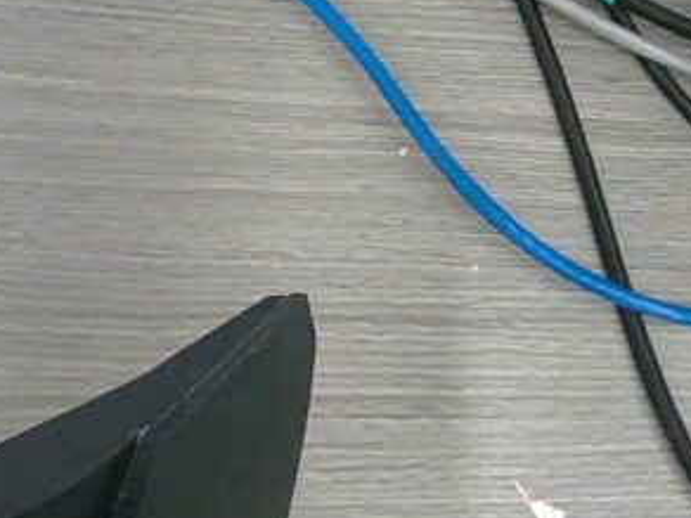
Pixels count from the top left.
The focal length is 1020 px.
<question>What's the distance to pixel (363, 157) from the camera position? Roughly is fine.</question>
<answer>13 in.</answer>
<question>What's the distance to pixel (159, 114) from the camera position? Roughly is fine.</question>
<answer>14 in.</answer>
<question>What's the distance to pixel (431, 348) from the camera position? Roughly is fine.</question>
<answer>13 in.</answer>
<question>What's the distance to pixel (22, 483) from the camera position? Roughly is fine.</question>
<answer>3 in.</answer>
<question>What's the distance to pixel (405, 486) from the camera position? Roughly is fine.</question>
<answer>13 in.</answer>
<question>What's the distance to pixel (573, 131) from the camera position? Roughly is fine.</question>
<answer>13 in.</answer>
